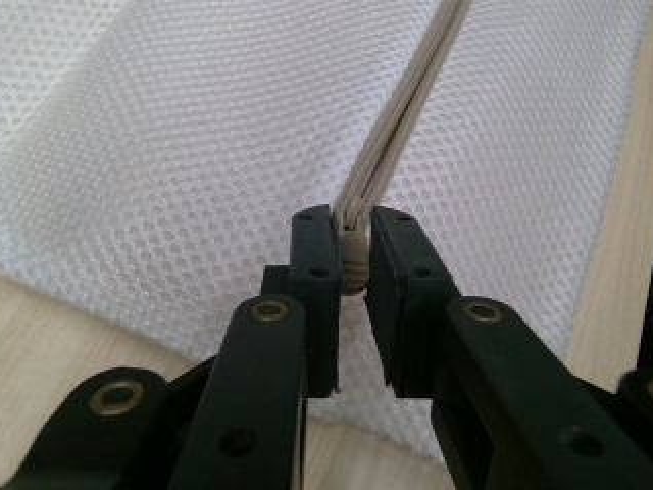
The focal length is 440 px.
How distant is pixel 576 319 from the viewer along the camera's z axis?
0.153 metres

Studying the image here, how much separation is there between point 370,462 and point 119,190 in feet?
0.373

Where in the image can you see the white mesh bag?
(141,154)

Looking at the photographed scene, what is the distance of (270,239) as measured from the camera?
138 millimetres

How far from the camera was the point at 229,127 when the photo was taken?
0.505 ft

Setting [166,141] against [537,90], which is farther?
[537,90]

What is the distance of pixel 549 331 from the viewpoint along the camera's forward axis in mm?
149

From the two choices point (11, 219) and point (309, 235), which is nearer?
point (309, 235)

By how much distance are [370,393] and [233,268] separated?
55 millimetres

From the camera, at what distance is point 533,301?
0.498 feet

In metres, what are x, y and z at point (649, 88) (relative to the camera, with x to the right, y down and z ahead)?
(0.142, -0.069, 0.195)

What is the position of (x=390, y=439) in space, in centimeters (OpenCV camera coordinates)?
(1.9, 5.8, 13.0)

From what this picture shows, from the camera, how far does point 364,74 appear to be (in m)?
0.169

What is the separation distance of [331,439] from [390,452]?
0.018 meters

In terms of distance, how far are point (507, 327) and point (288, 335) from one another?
0.034m

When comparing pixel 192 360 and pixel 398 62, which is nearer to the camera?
pixel 192 360

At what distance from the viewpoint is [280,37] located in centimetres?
16.9

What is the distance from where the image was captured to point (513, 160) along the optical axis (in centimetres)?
16.8
